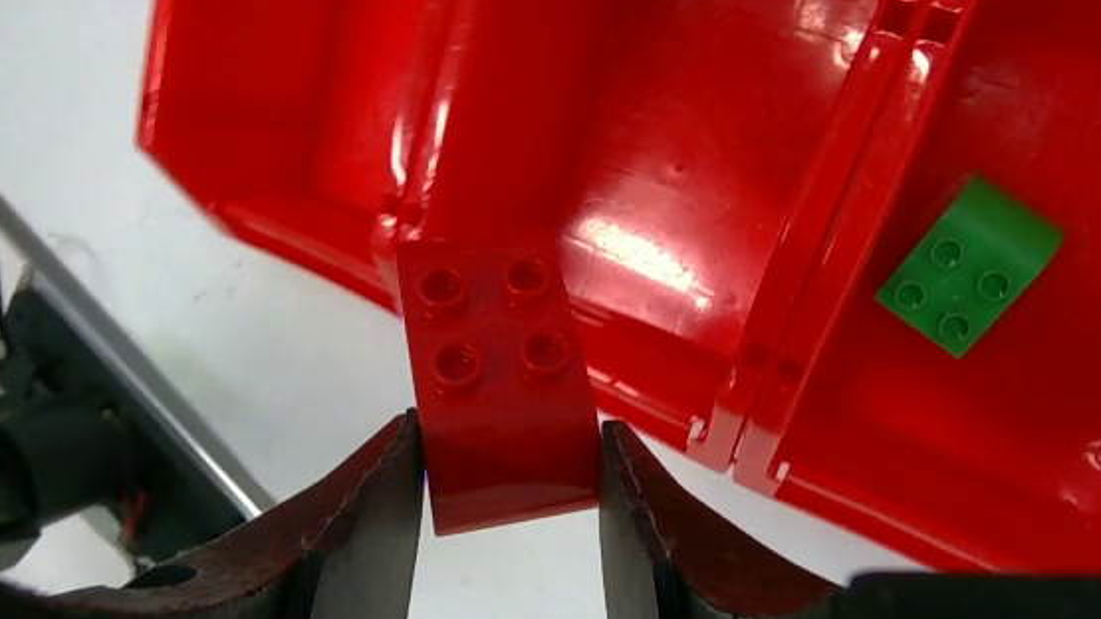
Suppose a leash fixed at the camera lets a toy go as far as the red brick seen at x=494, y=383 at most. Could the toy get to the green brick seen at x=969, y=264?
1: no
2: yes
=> 1
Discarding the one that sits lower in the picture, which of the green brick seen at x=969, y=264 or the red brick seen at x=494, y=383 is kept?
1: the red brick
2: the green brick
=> 2
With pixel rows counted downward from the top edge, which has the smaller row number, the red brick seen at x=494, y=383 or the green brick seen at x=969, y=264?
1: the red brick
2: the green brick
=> 2
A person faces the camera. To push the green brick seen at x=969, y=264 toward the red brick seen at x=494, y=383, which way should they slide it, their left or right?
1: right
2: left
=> 1
